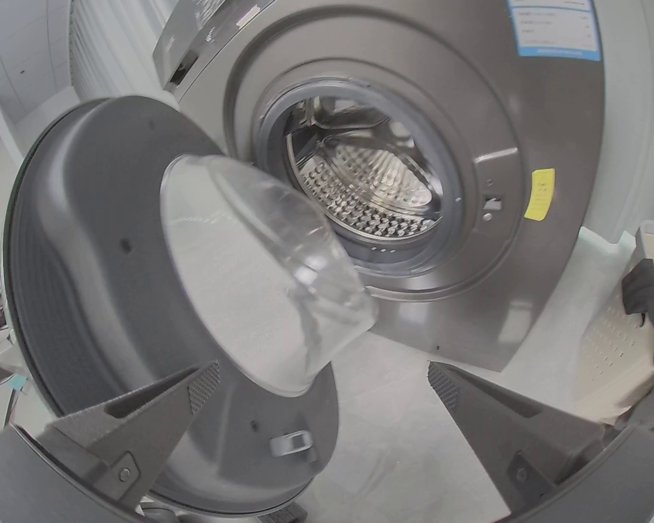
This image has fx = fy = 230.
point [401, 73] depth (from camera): 157 mm
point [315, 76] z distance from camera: 196 mm
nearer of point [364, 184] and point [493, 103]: point [493, 103]
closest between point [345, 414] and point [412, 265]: point [412, 265]
